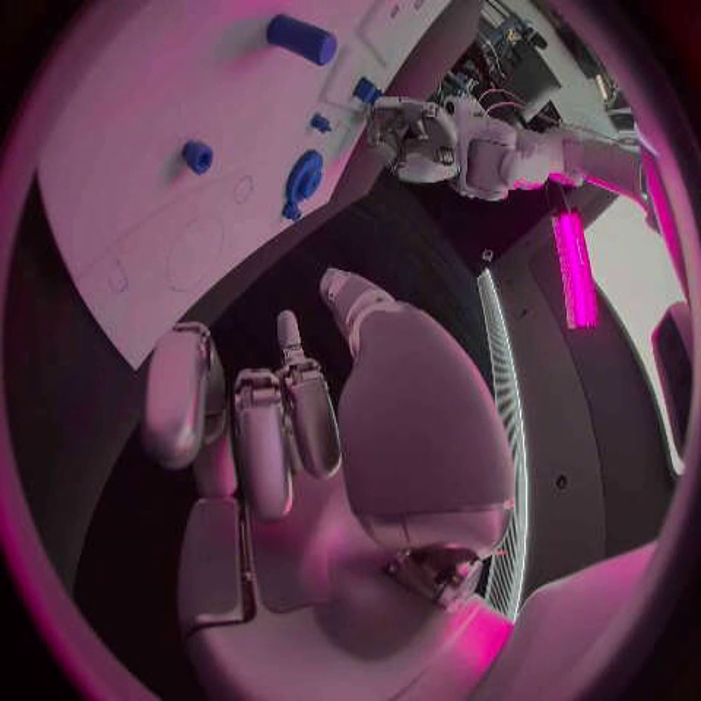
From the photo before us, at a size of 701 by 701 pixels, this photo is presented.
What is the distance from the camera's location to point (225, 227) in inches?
6.02

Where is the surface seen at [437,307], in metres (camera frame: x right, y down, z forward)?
(0.704, -0.269, 1.407)

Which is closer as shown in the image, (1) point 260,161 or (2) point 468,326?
(1) point 260,161

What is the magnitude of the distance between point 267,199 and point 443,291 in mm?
1681

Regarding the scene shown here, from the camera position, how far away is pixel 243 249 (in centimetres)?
20.7

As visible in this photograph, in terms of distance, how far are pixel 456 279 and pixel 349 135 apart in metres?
2.007

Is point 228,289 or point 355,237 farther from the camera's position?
point 355,237

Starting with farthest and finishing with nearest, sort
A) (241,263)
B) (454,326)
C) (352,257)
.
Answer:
(454,326)
(352,257)
(241,263)

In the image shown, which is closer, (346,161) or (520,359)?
(346,161)

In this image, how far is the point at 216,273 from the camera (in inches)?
7.25

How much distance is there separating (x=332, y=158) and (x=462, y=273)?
2.284 m

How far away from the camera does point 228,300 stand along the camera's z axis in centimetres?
26.1

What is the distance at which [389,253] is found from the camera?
50.78 inches

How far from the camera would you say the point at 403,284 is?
4.136ft

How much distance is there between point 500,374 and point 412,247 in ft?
3.961

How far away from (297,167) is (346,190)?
312 millimetres

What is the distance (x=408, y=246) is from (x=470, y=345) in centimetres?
87.9

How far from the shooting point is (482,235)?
200.9 centimetres

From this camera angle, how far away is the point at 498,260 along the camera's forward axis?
2091 mm

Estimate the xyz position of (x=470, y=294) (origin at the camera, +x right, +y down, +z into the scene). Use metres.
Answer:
(1.423, -0.518, 1.945)

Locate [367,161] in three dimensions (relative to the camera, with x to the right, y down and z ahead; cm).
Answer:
(5.5, -38.5, 41.1)

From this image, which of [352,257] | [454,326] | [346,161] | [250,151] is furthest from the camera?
[454,326]

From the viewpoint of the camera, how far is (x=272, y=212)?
0.701 ft
